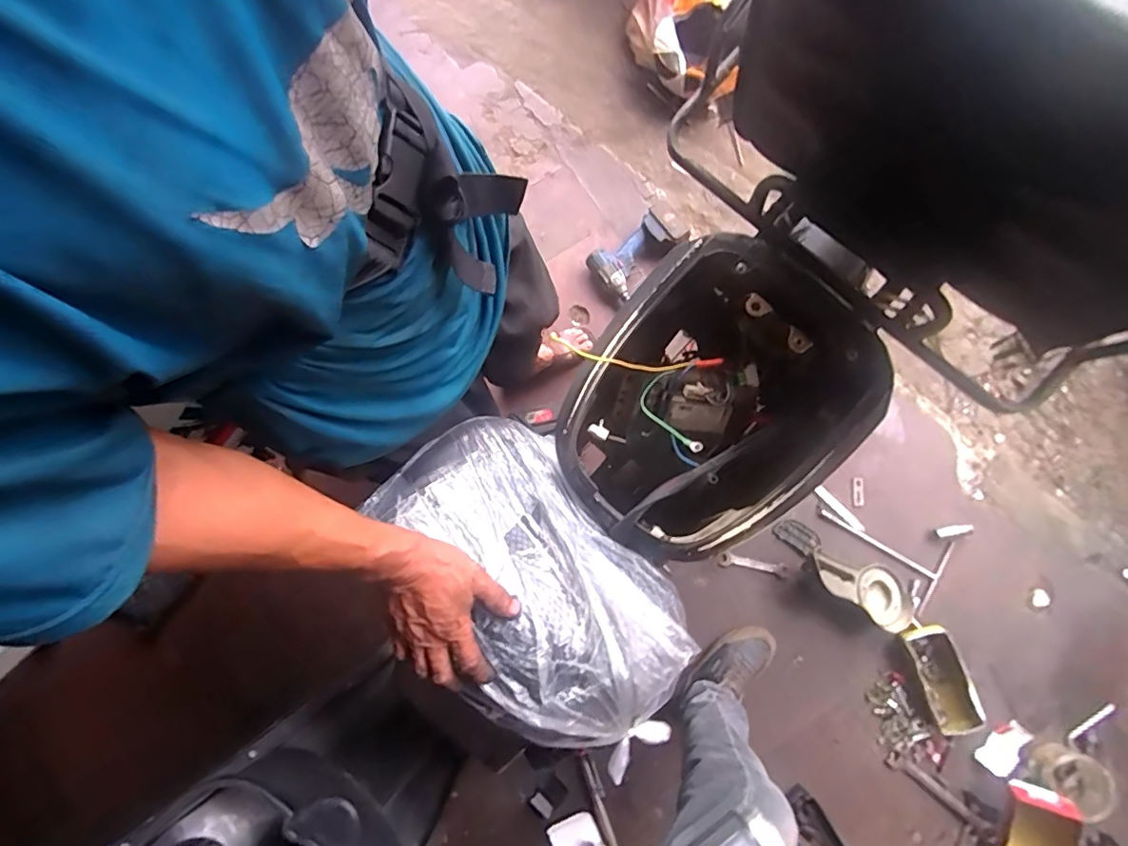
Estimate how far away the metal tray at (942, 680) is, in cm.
110.4
